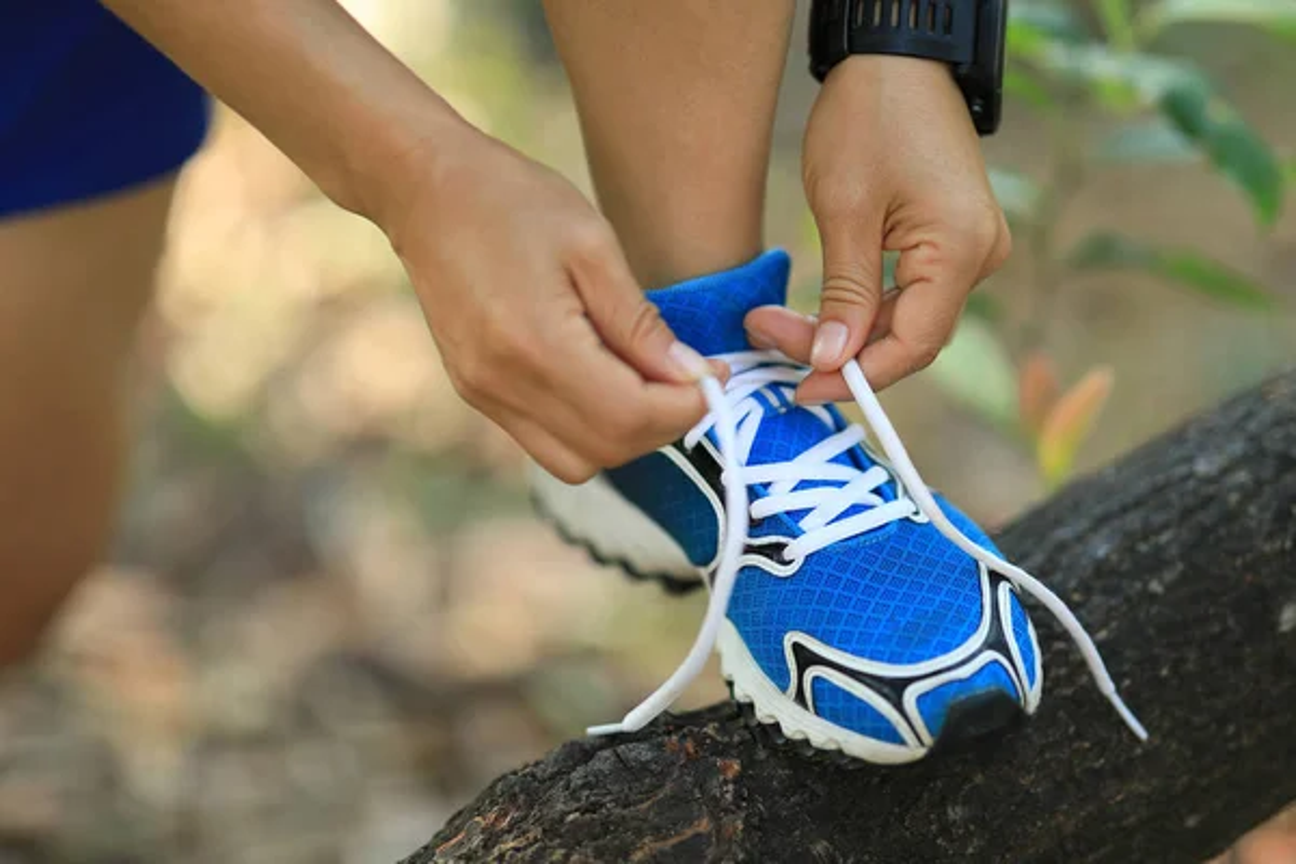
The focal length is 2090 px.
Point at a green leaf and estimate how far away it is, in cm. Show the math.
Location: (1171, 268)
Edge pixels: (1078, 245), (1271, 297)
Apparent size = sqrt((1271 - 1078)^2 + (297 - 245)^2) = 200 px
Actual size: about 8.7 cm
Depth = focal length * actual size / apparent size = 2090 * 8.7 / 200 = 90.9 cm
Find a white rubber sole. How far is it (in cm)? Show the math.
Location: (670, 560)
Edge pixels: (536, 469), (899, 763)
Apparent size = sqrt((899 - 536)^2 + (763 - 469)^2) = 467 px
Actual size: about 17.5 cm
Depth = focal length * actual size / apparent size = 2090 * 17.5 / 467 = 78.3 cm
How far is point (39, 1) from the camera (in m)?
0.832
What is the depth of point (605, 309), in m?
0.613
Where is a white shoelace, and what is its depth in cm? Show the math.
Location: (821, 513)
Edge pixels: (687, 443), (1145, 733)
Apparent size = sqrt((1145 - 687)^2 + (733 - 443)^2) = 542 px
Actual size: about 17.6 cm
Depth = focal length * actual size / apparent size = 2090 * 17.6 / 542 = 67.9 cm
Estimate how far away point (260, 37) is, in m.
0.600
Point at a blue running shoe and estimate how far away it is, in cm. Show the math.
Location: (811, 558)
Edge pixels: (651, 294), (975, 735)
Apparent size = sqrt((975 - 651)^2 + (735 - 294)^2) = 547 px
Actual size: about 17.5 cm
Depth = focal length * actual size / apparent size = 2090 * 17.5 / 547 = 66.9 cm
